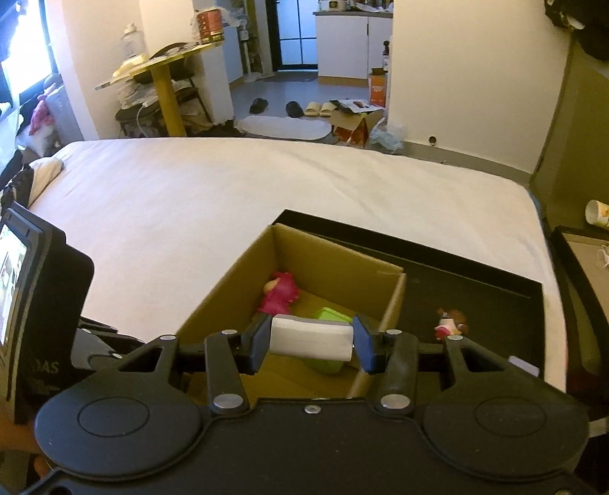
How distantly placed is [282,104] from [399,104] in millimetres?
1056

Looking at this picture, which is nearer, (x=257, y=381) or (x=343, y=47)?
(x=257, y=381)

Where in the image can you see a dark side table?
(582, 259)

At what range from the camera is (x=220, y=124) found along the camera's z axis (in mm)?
1708

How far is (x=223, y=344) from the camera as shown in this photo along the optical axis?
8.5 centimetres

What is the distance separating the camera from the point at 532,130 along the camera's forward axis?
106.9 centimetres

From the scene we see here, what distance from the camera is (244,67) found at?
2.580 metres

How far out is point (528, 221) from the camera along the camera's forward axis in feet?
1.360

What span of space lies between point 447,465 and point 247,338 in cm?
8.1

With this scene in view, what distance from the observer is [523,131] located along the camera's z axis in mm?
1100

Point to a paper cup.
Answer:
(598, 215)

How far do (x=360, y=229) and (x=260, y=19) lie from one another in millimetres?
3240

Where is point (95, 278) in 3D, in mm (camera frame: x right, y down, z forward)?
(-381, 49, 388)

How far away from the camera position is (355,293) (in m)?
0.305

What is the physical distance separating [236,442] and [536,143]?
5.686ft

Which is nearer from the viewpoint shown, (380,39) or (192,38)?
(192,38)

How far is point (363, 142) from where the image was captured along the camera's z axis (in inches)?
56.30

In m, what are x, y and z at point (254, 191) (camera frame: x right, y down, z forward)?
(-0.111, -0.111, 0.516)

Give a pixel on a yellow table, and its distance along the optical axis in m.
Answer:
(164, 72), 0.835 m

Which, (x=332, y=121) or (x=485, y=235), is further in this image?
(x=332, y=121)

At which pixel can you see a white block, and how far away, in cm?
(310, 338), 12.4 cm
